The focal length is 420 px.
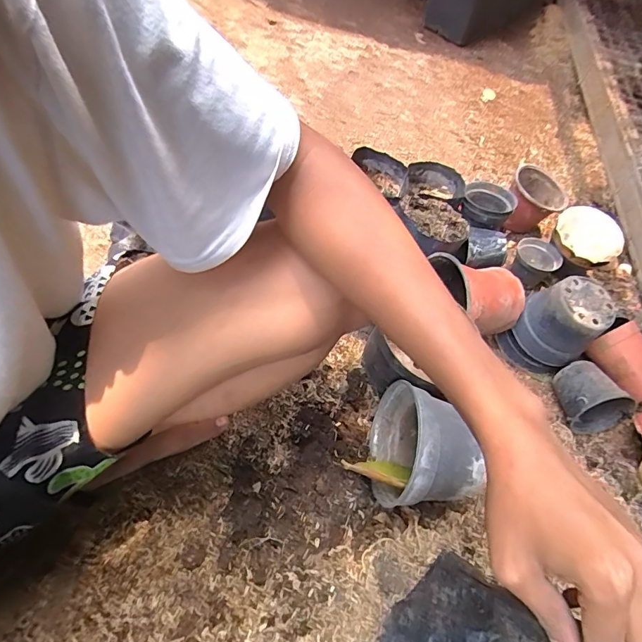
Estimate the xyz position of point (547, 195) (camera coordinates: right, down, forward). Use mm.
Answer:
(446, -248, 804)

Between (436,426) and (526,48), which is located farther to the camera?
(526,48)

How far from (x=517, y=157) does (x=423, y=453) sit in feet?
2.73

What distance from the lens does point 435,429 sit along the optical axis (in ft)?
1.43

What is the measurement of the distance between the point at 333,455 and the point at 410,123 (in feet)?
2.87

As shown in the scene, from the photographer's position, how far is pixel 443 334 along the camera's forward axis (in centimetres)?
26.0

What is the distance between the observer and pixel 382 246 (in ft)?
0.91

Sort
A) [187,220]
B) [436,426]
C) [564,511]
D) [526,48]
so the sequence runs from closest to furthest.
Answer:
[564,511] < [187,220] < [436,426] < [526,48]

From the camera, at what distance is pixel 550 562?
21.6cm

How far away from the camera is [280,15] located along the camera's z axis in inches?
52.50

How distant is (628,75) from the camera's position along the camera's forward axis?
38.23 inches

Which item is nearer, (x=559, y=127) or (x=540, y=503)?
(x=540, y=503)

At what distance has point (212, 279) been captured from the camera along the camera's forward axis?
352mm

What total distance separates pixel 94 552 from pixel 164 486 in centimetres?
8.8

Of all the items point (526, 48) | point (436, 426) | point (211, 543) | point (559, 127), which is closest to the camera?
point (436, 426)

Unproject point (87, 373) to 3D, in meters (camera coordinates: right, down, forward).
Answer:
(-0.183, 0.040, 0.343)

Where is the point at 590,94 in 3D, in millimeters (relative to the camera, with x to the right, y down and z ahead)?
(673, -565, 999)

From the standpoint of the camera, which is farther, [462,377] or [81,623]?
[81,623]

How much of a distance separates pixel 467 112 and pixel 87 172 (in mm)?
1094

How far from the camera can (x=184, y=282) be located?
0.36 m

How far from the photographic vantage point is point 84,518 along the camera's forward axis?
49.5 centimetres

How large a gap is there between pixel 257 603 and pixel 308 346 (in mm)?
282

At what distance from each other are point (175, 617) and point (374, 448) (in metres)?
0.27
